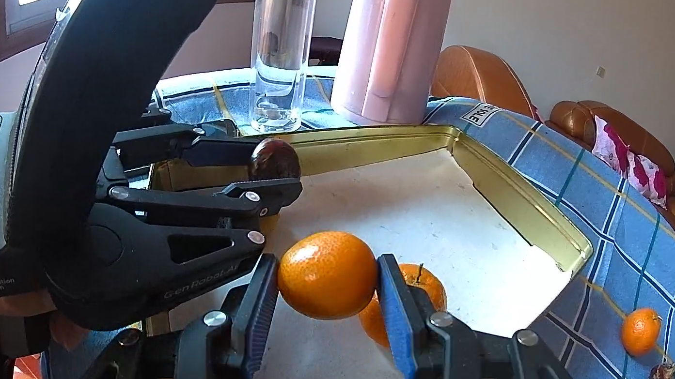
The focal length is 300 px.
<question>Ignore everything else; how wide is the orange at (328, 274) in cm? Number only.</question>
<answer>3.7</answer>
